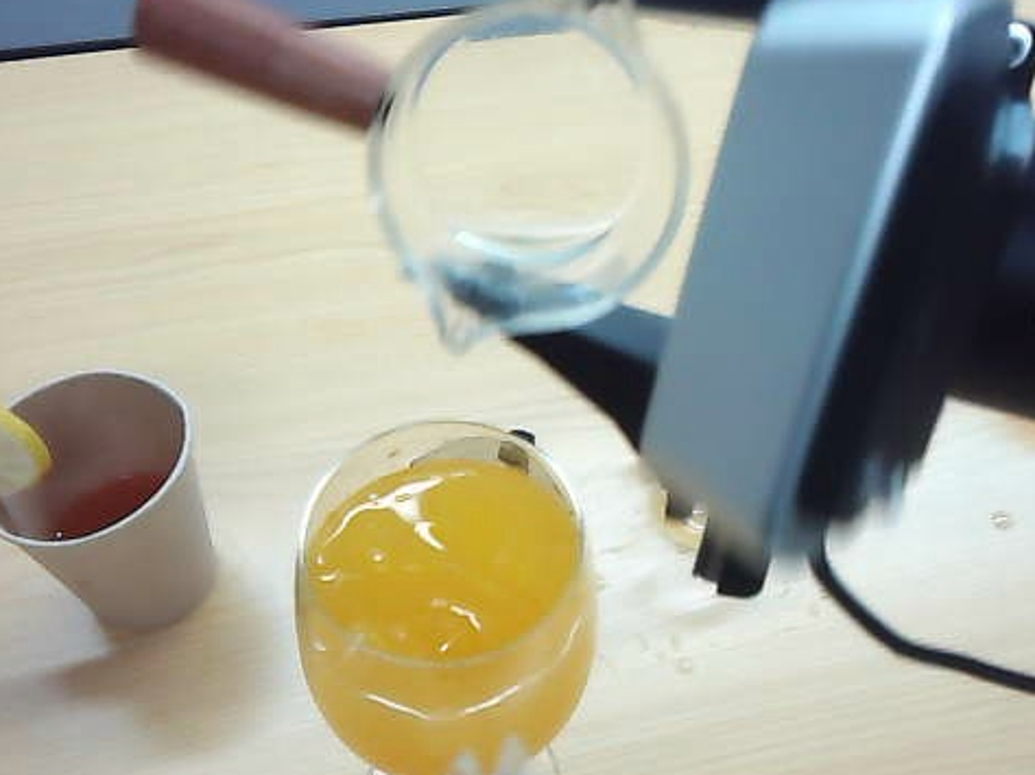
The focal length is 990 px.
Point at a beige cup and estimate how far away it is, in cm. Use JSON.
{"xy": [143, 570], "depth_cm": 37.1}
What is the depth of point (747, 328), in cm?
12.0
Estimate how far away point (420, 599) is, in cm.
23.0
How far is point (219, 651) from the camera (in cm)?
41.4
